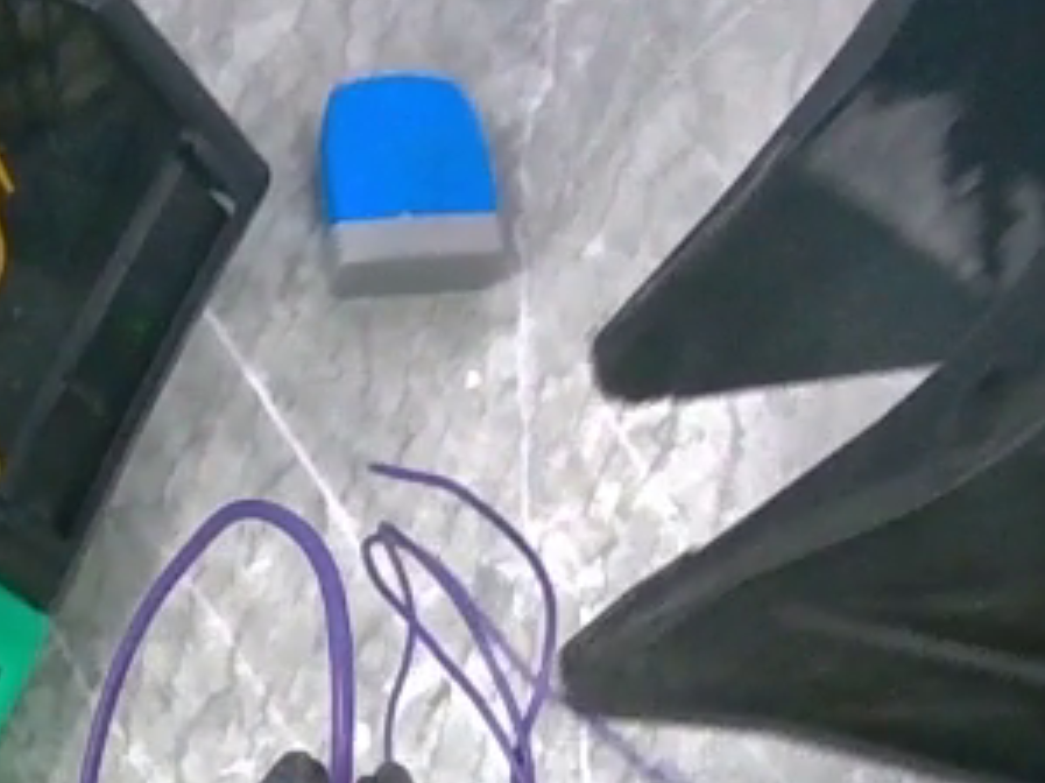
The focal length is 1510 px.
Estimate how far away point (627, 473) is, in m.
0.391
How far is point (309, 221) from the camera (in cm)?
39.3
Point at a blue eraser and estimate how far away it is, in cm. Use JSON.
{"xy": [407, 155], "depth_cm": 37.7}
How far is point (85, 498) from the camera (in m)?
0.334
